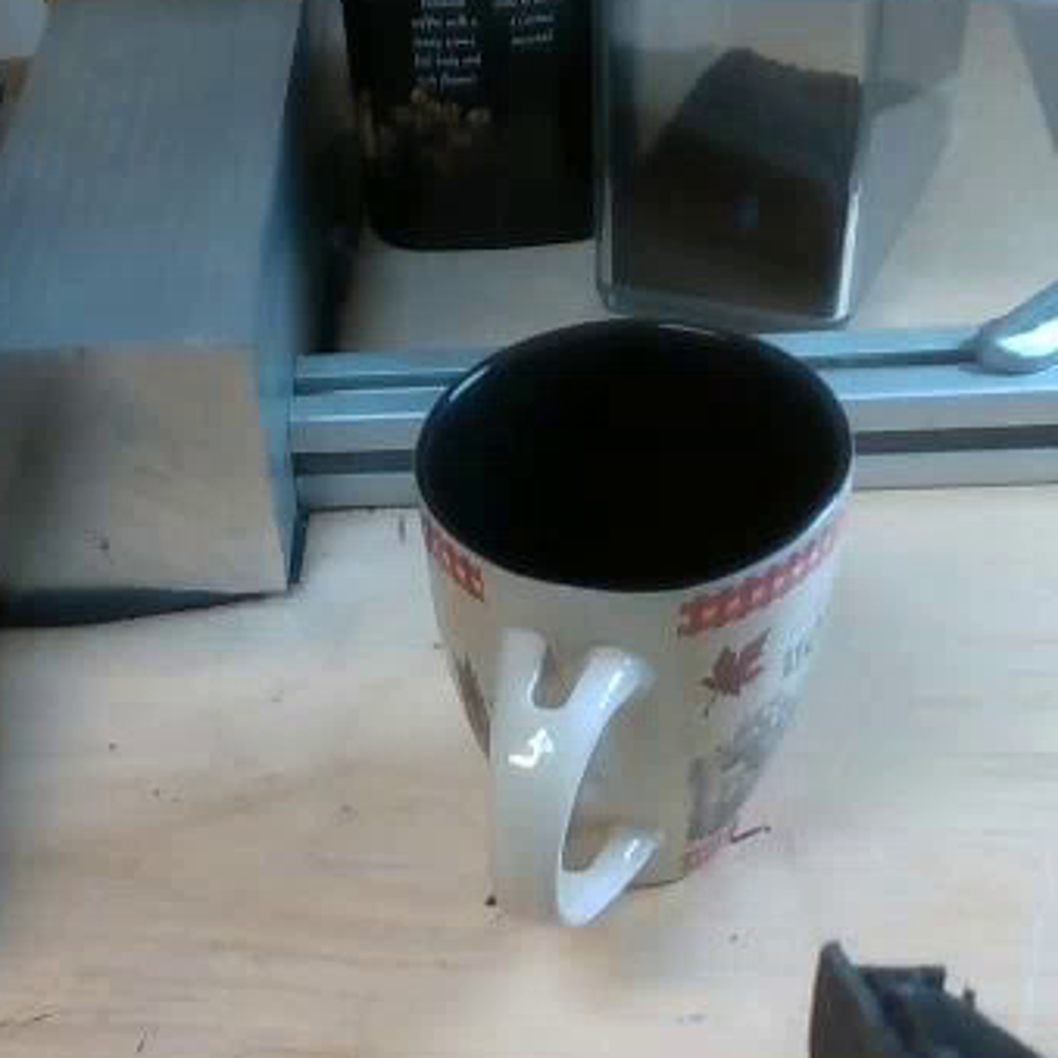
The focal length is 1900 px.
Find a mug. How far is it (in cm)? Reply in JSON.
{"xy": [716, 697], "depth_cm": 36.0}
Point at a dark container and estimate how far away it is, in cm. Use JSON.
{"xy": [466, 107], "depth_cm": 56.2}
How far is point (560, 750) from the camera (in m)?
0.347
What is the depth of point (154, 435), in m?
0.460
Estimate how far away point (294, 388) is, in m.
0.506
